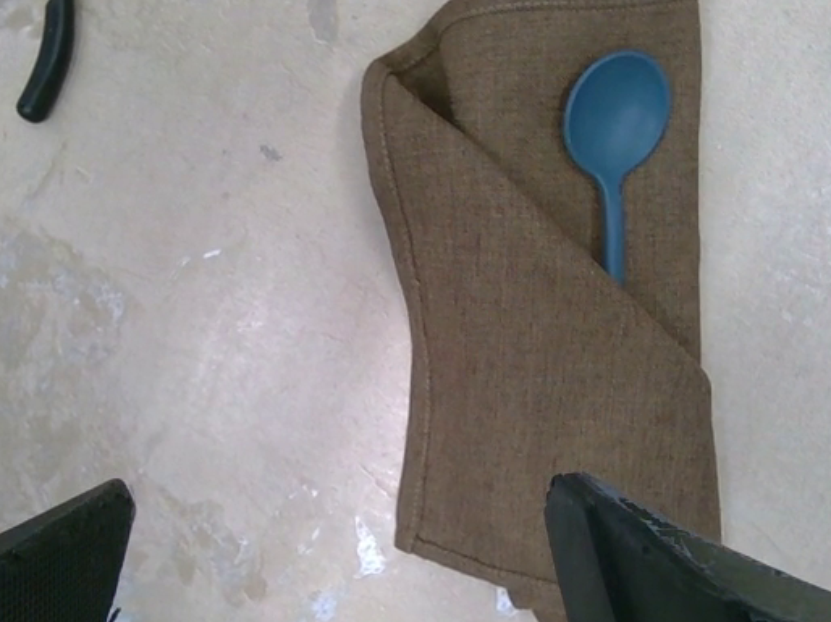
(1) Which do the jaws come closer to, the blue spoon or the brown napkin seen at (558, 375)?
Solution: the brown napkin
